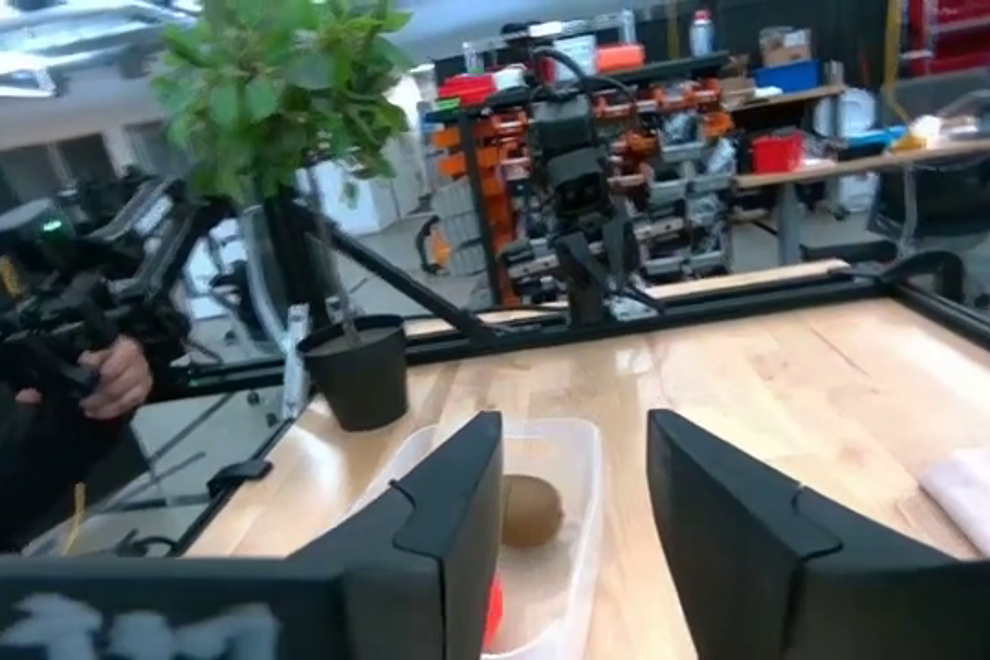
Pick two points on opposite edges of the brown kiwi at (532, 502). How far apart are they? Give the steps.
Physical span: about 4.5 cm
Endpoints: (531, 547), (534, 478)
Apparent span = sqrt((534 - 531)^2 + (547 - 478)^2) = 69 px
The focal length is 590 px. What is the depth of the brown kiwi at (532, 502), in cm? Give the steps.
Depth = focal length * physical span / apparent span = 590 * 4.5 / 69 = 38.5 cm
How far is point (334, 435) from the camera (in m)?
0.624
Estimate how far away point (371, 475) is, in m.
0.536
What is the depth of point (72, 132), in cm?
407.4
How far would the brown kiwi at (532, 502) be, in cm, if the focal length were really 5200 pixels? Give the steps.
Depth = focal length * physical span / apparent span = 5200 * 4.5 / 69 = 339.1 cm
